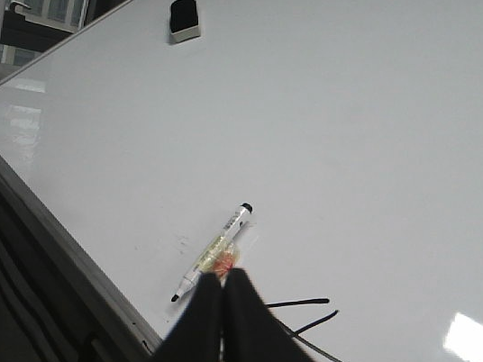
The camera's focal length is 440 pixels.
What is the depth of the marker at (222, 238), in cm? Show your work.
Physical size ≈ 12.8 cm
Endpoints: (174, 301), (249, 205)
Size in the image = sqrt((249 - 174)^2 + (301 - 205)^2) = 122 px
Distance = focal length * physical size / size in the image = 440 * 12.8 / 122 = 46.2 cm
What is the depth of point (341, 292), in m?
0.409
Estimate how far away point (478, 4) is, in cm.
62.1
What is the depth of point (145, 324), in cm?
44.1
